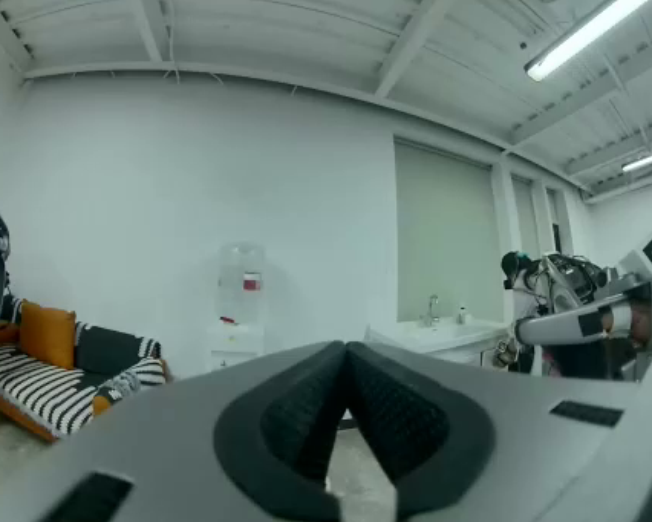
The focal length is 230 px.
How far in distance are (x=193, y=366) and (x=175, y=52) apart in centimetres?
239.9

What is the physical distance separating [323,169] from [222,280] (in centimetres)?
109.4

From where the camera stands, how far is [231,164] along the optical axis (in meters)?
1.540

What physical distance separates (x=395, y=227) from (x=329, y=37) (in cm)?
163.1

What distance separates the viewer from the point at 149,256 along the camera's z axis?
137.2cm

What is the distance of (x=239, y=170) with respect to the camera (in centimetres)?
154.8

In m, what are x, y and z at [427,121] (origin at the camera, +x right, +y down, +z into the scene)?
(1.092, -1.480, 2.043)

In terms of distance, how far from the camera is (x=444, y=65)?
138.5 cm

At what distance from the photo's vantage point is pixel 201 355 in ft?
4.614

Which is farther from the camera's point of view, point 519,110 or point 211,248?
point 519,110

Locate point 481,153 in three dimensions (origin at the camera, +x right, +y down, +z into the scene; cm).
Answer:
(189.9, -126.2, 224.7)

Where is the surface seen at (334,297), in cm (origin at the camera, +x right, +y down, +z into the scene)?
(5.8, 26.1, 163.7)

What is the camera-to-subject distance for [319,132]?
1716 millimetres

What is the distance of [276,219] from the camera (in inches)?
62.40

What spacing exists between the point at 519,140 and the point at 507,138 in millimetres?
159

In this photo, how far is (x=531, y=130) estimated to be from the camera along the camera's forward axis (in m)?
1.850

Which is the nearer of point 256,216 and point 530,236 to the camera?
point 256,216

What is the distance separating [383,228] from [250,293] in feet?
3.613

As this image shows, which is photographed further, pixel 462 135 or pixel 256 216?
pixel 462 135

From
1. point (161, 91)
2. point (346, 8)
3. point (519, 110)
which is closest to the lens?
point (346, 8)

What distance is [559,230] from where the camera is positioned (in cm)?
284.0

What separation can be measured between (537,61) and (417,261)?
189.9cm

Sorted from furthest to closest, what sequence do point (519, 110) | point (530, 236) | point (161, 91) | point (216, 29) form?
point (530, 236) > point (519, 110) > point (161, 91) > point (216, 29)
